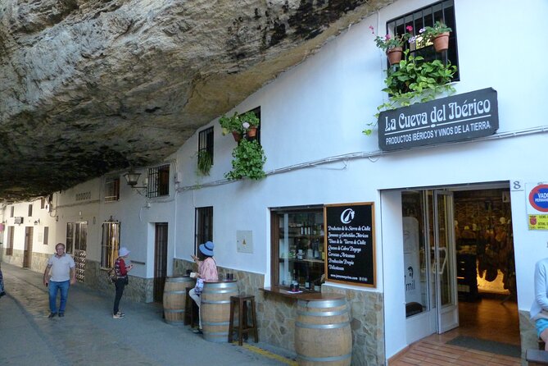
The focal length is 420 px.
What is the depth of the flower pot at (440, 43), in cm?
474.6
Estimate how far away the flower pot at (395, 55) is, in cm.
512.5
